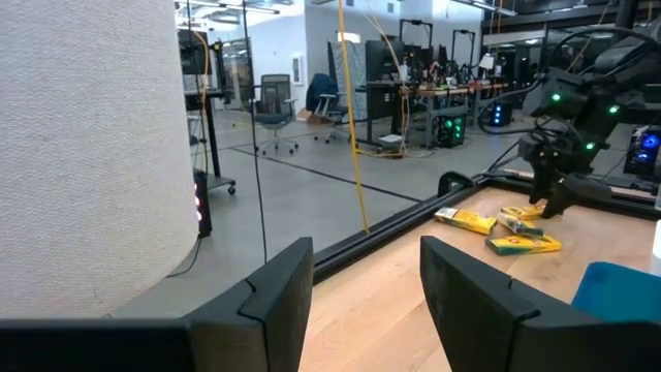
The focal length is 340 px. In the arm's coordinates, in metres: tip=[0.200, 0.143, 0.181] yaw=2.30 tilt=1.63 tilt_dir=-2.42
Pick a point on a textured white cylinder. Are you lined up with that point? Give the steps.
Textured white cylinder: pixel (99, 220)
Going straight down, the gripper lands: below the image
Offset right in the image ~ -0.103 m
Offset up in the image ~ 0.023 m
Image right, in the arm's axes = (cos(yaw), sin(yaw)) = (cos(2.30), sin(2.30)) = (-0.666, 0.746)
Image up, in the arm's axes = (-sin(yaw), cos(yaw)) = (-0.746, -0.666)
Move = offset right * image right + offset up * image up = -0.103 * (-0.666, 0.746) + 0.023 * (-0.746, -0.666) = (0.051, -0.092) m
Goal = tip + move = (0.200, 0.143) + (0.051, -0.092) = (0.251, 0.051) m
Distance to move = sqrt(0.051**2 + (-0.092)**2) = 0.105 m
Lined up (within 0.02 m)? 0.105 >= 0.02, so no
